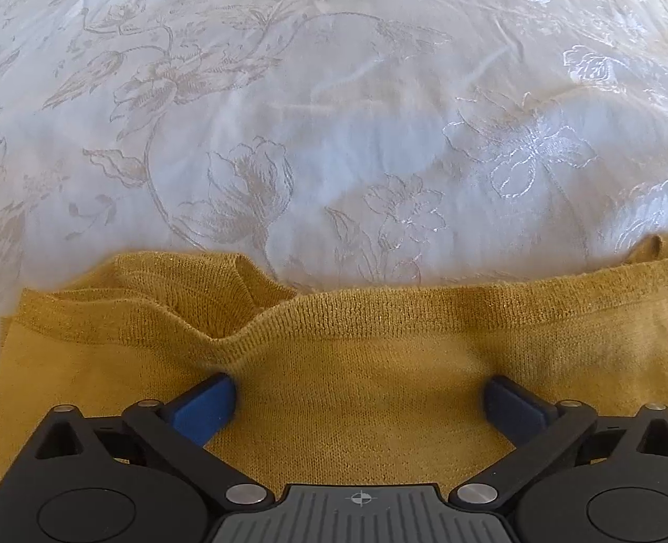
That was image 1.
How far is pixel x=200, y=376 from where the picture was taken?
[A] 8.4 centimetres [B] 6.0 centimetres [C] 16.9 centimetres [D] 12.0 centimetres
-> D
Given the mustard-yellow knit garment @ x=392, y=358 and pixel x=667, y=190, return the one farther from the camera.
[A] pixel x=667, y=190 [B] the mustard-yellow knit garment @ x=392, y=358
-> A
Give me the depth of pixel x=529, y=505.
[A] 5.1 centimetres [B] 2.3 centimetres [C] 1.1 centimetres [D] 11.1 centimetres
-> A
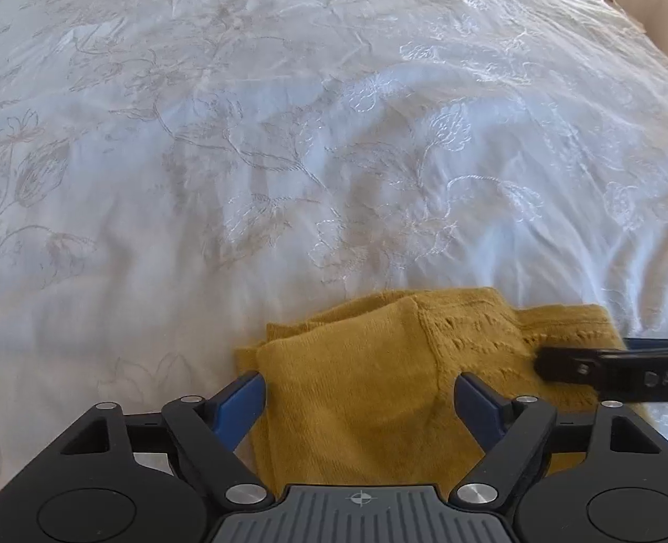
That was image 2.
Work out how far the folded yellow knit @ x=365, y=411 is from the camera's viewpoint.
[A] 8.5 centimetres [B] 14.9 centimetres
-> B
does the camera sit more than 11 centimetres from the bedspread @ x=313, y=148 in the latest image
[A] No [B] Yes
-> B
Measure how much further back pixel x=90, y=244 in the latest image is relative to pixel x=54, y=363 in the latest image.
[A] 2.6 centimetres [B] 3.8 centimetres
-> B
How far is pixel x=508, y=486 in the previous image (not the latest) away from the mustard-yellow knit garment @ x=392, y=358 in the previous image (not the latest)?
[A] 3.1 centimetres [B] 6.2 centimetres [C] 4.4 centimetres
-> B
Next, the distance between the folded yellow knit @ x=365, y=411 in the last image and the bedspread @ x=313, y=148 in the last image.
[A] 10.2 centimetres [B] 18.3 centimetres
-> B
